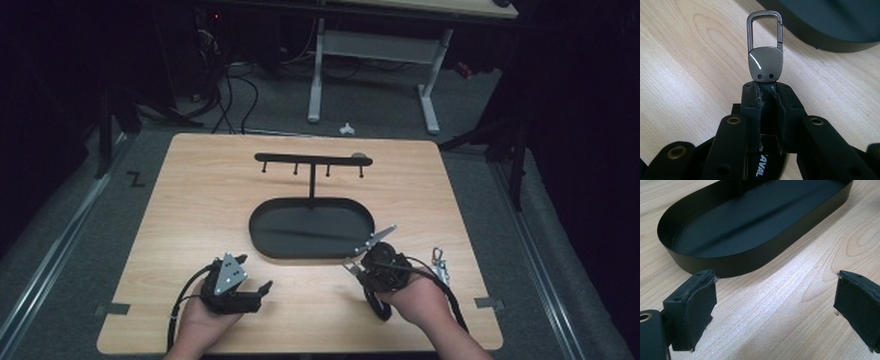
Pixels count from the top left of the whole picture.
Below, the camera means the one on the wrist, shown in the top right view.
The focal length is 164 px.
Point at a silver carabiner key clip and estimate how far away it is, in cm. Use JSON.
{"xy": [765, 64], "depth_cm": 9.6}
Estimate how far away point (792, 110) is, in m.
0.076
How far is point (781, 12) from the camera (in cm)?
14.9
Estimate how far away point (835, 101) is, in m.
0.160
